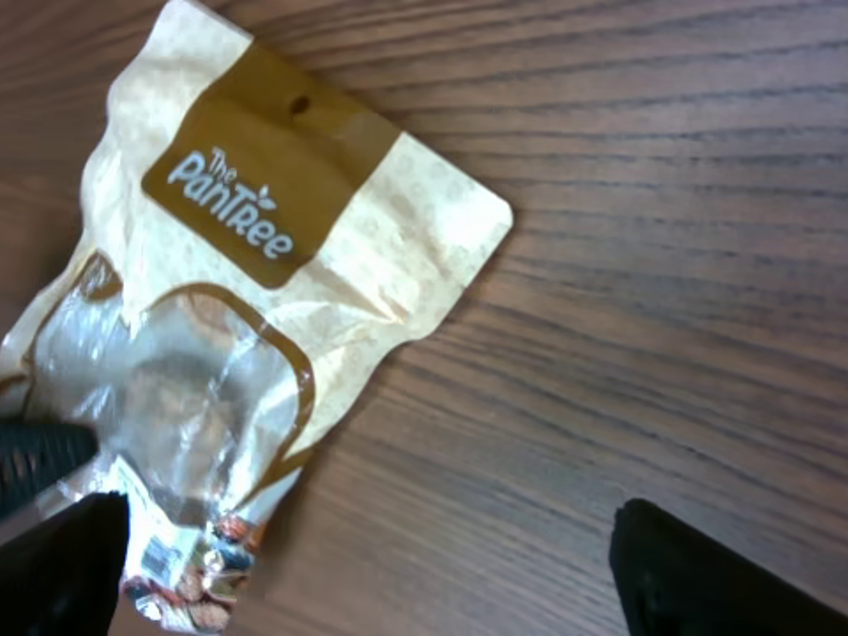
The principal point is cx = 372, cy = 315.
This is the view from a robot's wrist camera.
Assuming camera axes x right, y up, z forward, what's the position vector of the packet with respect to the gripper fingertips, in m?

[-0.028, 0.061, 0.104]

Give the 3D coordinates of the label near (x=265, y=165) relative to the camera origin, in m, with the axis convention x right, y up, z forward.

[-0.037, 0.052, 0.199]

